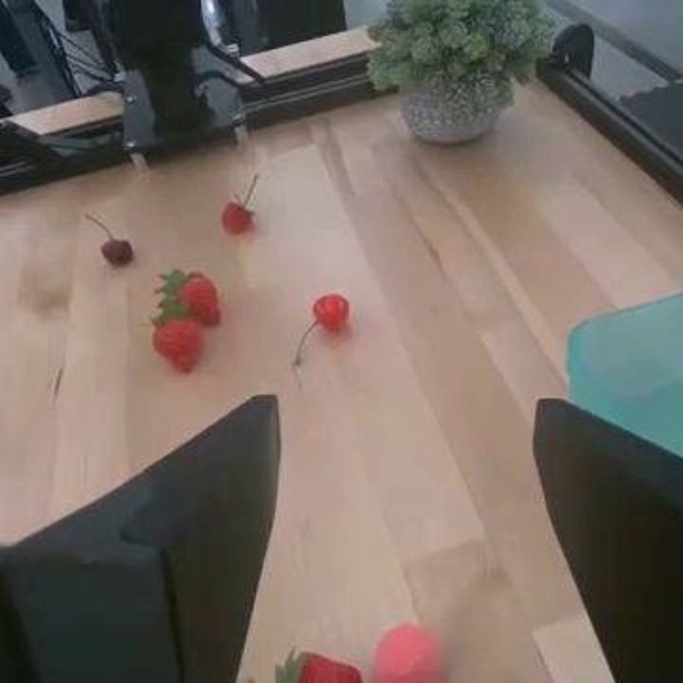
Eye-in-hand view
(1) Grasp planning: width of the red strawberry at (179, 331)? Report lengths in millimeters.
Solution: 36 millimeters wide.
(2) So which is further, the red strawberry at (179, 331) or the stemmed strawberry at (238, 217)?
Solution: The stemmed strawberry is more distant.
